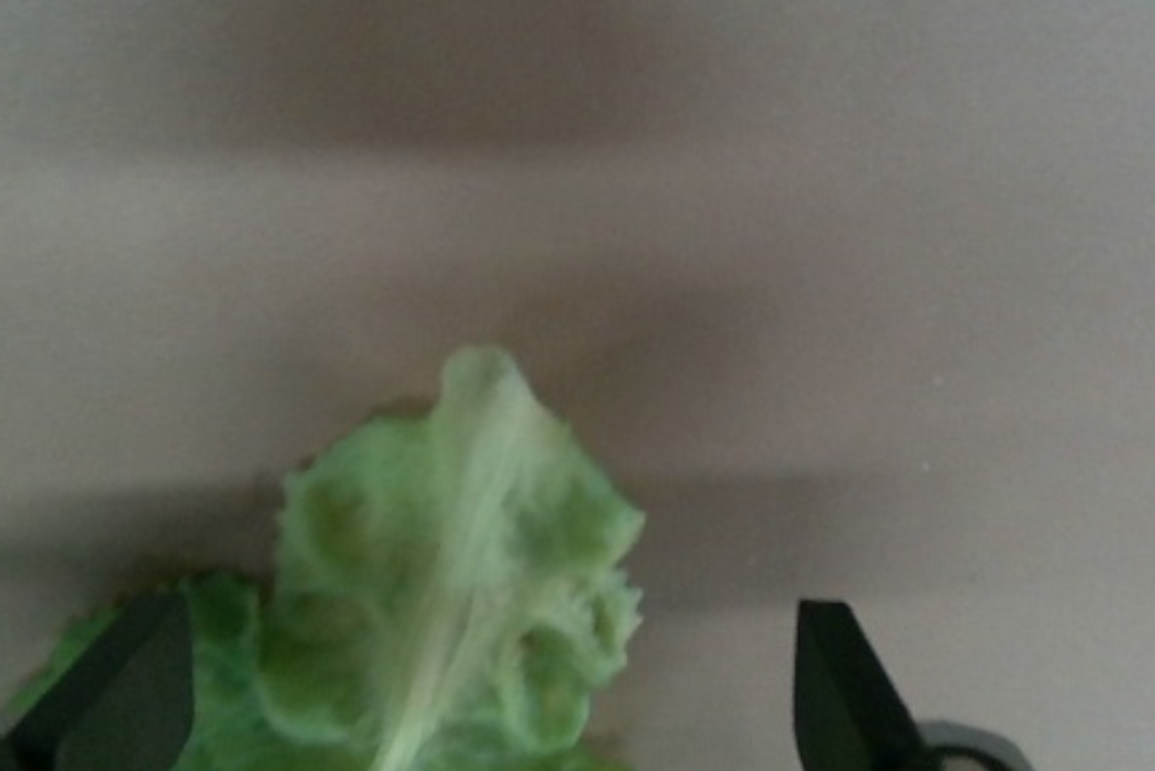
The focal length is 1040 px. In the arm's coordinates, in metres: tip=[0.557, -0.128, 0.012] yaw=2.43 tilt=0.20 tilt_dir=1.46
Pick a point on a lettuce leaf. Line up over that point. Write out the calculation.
Lettuce leaf: at (430, 700)
Where the gripper would land: (501, 625)
Error right in the picture ≈ -0.012 m
Error up in the picture ≈ -0.010 m
Picture right, in the arm's axes = (cos(yaw), sin(yaw)) = (cos(2.43), sin(2.43)) = (-0.757, 0.653)
Picture up, in the arm's axes = (-sin(yaw), cos(yaw)) = (-0.653, -0.757)
Move = error right × picture right + error up × picture up = -0.012 × (-0.757, 0.653) + (-0.010) × (-0.653, -0.757) = (0.016, 0.000) m
Target = tip + move = (0.557, -0.128) + (0.016, 0.000) = (0.573, -0.128) m
Distance to move = √(0.016² + 0.000²) = 0.016 m
Lined up already (within 0.02 m)? 0.016 < 0.02, so yes
